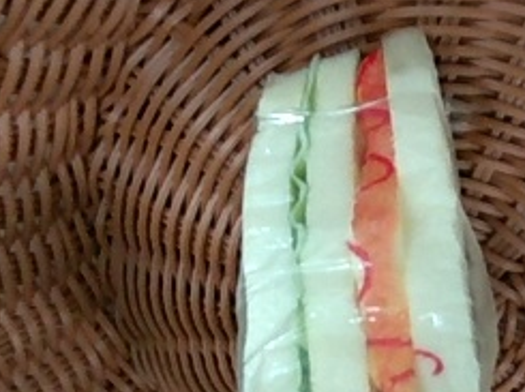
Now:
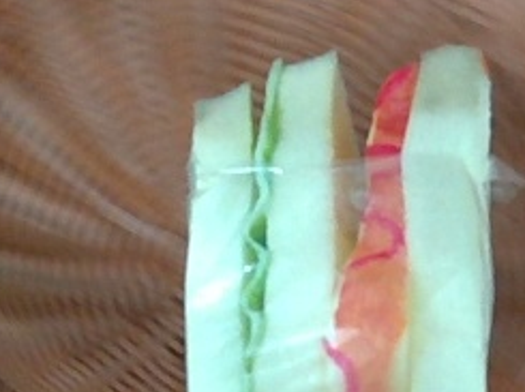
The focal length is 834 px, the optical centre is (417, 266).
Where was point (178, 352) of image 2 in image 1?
hidden
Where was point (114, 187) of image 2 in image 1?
hidden
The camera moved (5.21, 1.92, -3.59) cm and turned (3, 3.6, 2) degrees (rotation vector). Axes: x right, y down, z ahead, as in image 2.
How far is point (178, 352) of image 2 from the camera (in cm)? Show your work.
Match in image 1: hidden, so can't triangulate
Depth ≈ 29.7 cm
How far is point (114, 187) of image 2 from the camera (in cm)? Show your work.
Match in image 1: hidden, so can't triangulate
Depth ≈ 27.7 cm
